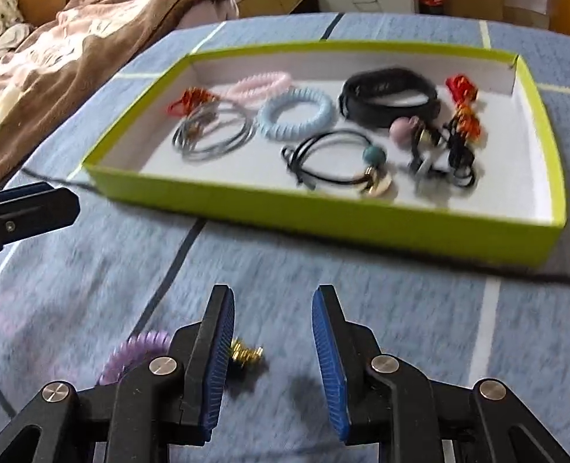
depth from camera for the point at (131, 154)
The point at (131, 154) sits about 25.1 centimeters away.
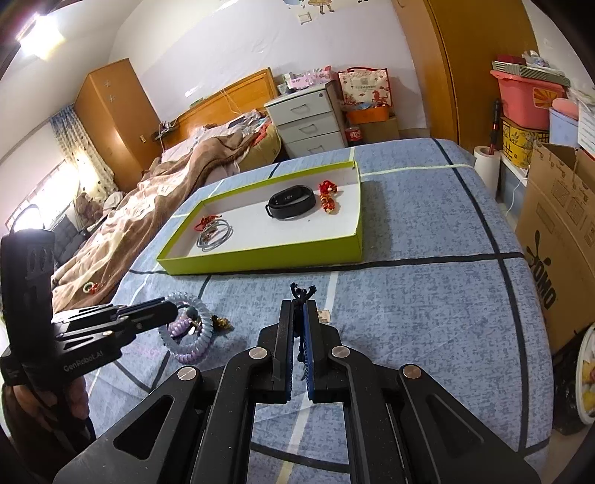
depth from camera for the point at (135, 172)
The point at (135, 172) sits about 189.6 centimeters away.
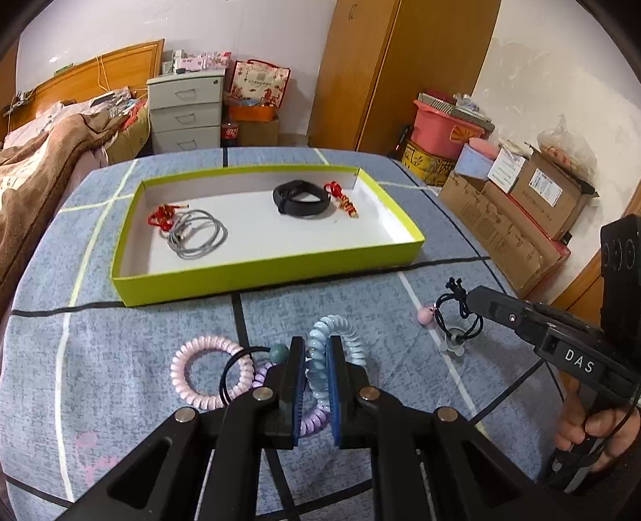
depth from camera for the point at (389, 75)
The point at (389, 75) sits about 83.3 centimeters away.
